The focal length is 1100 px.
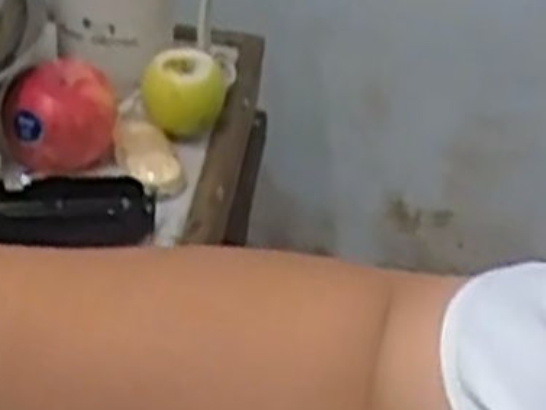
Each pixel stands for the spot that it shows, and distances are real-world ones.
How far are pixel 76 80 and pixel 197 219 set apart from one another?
4.57 inches

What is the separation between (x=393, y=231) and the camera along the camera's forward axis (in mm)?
1456

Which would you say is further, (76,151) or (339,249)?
(339,249)

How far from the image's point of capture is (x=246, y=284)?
0.34 meters

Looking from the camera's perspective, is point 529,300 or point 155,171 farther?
point 155,171

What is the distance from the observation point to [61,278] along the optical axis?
1.017ft

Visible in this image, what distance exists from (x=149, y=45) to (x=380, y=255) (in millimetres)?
781

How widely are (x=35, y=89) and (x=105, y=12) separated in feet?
0.28

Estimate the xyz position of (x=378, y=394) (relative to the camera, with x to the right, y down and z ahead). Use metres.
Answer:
(0.032, 0.058, 0.336)

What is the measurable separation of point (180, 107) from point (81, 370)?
44.1 centimetres

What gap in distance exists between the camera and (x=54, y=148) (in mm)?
687

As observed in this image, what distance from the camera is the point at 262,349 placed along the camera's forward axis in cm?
32.9

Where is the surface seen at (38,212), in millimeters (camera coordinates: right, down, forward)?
(-141, 4, 653)

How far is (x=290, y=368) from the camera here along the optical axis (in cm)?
32.9

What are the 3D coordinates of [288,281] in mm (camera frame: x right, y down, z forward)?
(5, 24, 345)

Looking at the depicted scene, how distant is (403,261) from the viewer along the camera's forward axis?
150.0 centimetres

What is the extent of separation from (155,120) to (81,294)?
1.450ft

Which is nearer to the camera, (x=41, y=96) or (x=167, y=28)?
(x=41, y=96)

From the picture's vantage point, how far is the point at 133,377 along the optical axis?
0.31 metres

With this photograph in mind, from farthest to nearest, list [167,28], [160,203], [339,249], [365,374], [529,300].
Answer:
[339,249] → [167,28] → [160,203] → [365,374] → [529,300]

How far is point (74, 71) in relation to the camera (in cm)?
68.7

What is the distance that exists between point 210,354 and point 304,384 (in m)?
0.03

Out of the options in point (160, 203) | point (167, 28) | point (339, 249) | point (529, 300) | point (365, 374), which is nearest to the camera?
point (529, 300)
